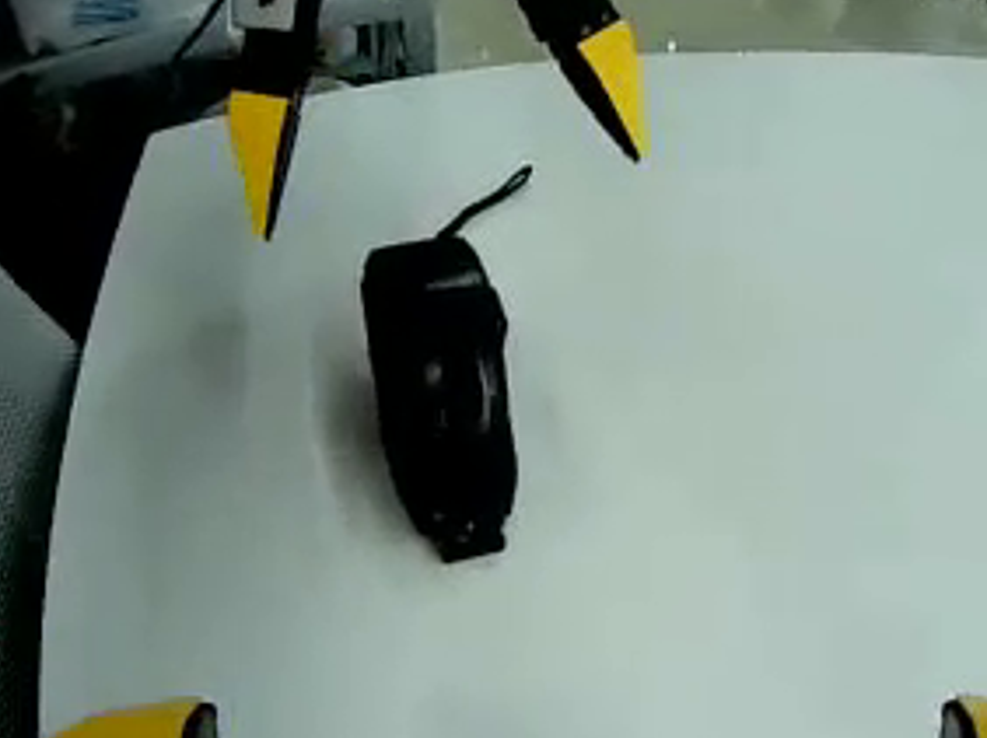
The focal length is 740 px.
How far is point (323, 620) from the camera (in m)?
0.23
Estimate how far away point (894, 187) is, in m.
0.48
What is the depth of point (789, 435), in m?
0.31
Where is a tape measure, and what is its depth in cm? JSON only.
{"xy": [439, 382], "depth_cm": 23.1}
